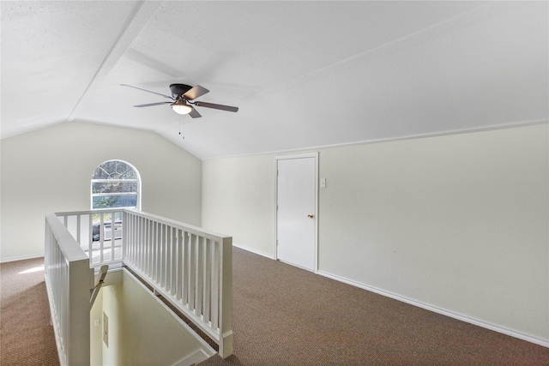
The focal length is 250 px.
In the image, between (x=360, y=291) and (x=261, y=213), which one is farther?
(x=261, y=213)

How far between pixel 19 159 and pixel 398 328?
6.11 meters

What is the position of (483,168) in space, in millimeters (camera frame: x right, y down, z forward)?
(2092, -146, 2498)

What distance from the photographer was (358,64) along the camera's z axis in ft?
7.32

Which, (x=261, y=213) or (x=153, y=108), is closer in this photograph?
(x=153, y=108)

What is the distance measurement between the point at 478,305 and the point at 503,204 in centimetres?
106

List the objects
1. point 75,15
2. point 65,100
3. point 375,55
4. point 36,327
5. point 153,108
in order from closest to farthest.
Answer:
1. point 75,15
2. point 375,55
3. point 36,327
4. point 65,100
5. point 153,108

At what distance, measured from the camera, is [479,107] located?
2299mm

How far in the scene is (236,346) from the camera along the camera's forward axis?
7.00 feet

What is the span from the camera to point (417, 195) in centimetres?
292

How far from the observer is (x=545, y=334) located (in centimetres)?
220

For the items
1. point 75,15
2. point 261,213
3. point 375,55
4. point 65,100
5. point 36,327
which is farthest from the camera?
point 261,213

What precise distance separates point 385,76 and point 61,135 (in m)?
5.42

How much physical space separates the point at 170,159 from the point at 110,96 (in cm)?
276

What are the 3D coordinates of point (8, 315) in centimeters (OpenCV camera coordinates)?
(-282, 141, 264)

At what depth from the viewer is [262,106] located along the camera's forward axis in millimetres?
3396

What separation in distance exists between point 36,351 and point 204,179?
4.50 meters

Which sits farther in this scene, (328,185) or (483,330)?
(328,185)

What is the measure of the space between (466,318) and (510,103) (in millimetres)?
2143

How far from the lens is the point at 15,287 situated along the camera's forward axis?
3273mm

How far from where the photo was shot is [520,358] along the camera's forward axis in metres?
2.05

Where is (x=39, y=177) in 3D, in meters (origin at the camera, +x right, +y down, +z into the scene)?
(-4.14, -0.11, 4.40)

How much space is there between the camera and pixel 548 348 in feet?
7.13
